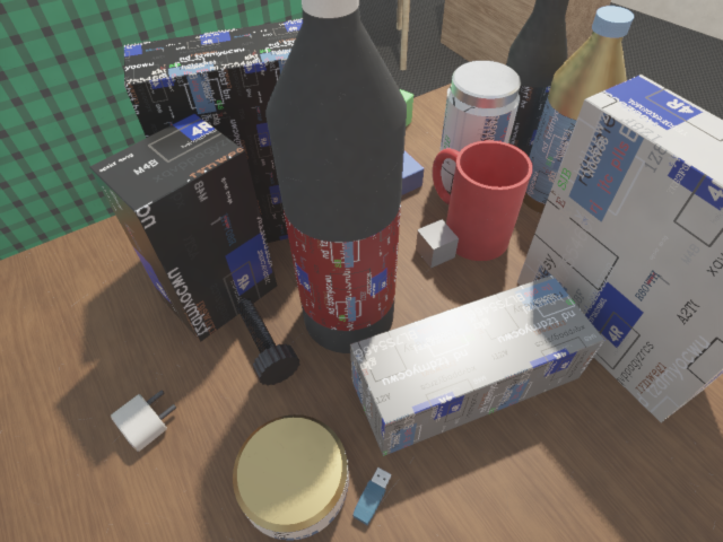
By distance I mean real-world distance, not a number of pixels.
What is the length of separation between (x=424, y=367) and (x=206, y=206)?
0.208 meters

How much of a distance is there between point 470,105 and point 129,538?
1.562ft

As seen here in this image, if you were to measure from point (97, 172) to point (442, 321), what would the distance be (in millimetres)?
286

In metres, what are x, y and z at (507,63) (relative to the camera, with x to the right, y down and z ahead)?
(0.157, -0.222, 0.549)

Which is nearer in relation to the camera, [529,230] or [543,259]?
[543,259]

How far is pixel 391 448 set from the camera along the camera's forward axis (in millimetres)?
409

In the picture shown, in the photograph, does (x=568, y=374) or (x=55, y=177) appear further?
(x=55, y=177)

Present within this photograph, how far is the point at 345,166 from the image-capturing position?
0.302 meters

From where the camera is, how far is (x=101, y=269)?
54.2 centimetres

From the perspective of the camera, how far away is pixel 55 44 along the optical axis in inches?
29.44

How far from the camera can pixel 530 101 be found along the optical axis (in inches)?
21.71

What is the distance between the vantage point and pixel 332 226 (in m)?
0.342

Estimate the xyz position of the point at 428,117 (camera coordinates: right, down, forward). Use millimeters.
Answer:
(92, -209, 700)

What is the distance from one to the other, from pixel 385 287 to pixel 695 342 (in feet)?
0.748

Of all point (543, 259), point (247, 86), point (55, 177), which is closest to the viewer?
point (247, 86)

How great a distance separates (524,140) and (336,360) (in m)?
0.338

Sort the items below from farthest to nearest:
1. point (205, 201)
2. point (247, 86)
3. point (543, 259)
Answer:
point (543, 259) > point (247, 86) > point (205, 201)

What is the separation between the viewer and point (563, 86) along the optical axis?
47.8cm

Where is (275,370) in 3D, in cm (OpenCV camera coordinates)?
(-7.4, 8.6, 43.8)

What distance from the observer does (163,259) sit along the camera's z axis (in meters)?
0.391

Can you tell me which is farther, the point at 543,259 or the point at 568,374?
the point at 543,259

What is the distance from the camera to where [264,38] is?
1.403ft

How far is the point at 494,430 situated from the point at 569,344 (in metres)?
0.096
